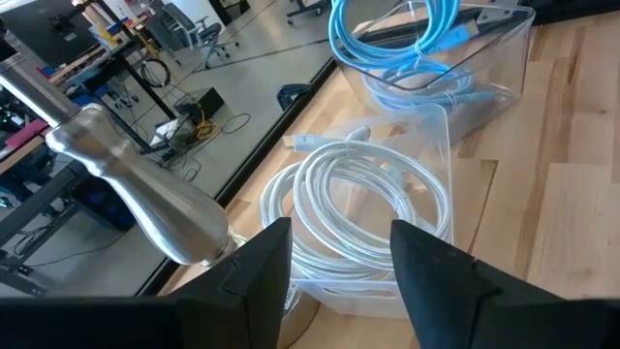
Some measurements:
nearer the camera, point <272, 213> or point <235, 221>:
Point <272, 213>
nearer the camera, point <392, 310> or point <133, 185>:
Point <133, 185>
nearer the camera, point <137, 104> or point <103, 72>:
Point <103, 72>
